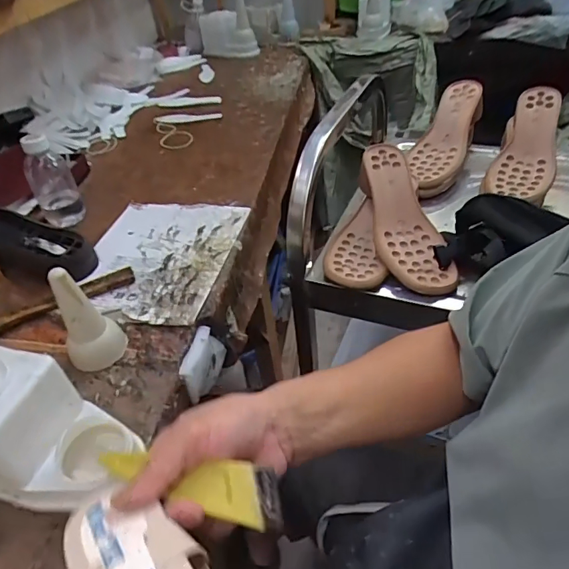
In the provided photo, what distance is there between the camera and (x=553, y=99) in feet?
2.545

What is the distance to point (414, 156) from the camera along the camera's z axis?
797 millimetres

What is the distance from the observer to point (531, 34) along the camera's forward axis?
5.131ft

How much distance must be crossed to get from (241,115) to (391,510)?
97.6cm

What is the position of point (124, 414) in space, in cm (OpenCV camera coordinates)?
(-18.3, 14.8, 53.3)

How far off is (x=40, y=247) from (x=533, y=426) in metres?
0.705

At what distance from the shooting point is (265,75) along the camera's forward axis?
1.410 meters

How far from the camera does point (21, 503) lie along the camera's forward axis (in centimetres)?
45.4

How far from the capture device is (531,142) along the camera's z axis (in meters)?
0.751

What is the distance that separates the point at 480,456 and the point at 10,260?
0.695 m

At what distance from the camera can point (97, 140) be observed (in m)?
1.146

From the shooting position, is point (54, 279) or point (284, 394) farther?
point (54, 279)

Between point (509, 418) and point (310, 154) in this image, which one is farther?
point (310, 154)

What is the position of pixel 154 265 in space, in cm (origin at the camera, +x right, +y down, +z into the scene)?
(-20.4, -3.0, 72.9)

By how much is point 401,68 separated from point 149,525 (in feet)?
5.613

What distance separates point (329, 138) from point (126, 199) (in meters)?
0.485

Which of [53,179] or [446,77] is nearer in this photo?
[53,179]

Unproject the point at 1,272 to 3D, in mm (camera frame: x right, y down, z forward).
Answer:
(-433, -18, 713)

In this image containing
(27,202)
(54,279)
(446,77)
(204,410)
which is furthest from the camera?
(446,77)

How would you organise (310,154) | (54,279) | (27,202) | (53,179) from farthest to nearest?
1. (27,202)
2. (53,179)
3. (310,154)
4. (54,279)

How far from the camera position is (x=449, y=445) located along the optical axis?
40.7 cm

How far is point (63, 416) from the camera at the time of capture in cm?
47.4

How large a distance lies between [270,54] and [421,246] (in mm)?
1164
